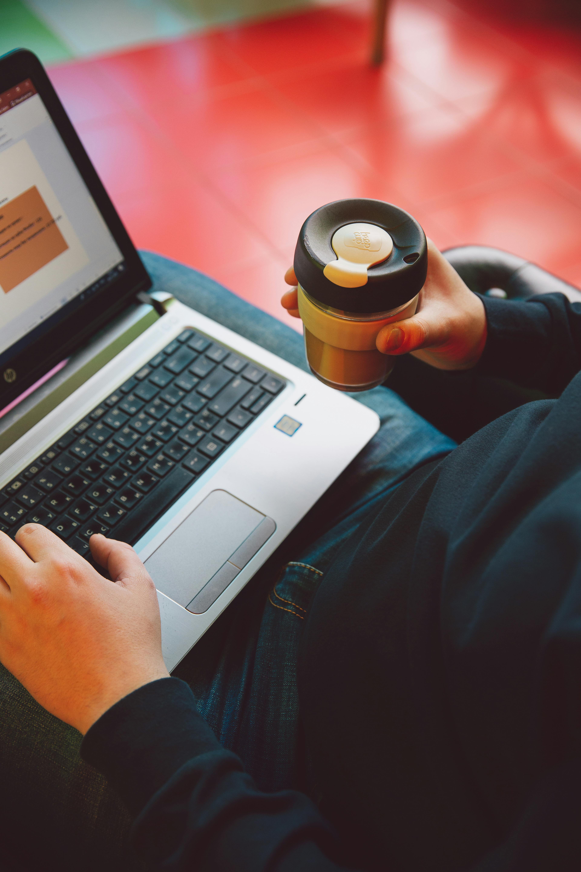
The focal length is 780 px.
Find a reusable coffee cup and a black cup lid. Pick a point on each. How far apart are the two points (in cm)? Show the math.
Reusable coffee cup: at (355, 286), depth: about 48.7 cm
Black cup lid: at (380, 276), depth: about 48.4 cm
Difference in the image plane: about 1.6 cm
Depth difference = 48.7 - 48.4 = 0.3 cm
Distance = sqrt(difference in the image plane^2 + depth difference^2) = sqrt(1.6^2 + 0.3^2) = 1.6 cm
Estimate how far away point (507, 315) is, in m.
0.660
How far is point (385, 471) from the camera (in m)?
0.674
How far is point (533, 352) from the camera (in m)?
0.672
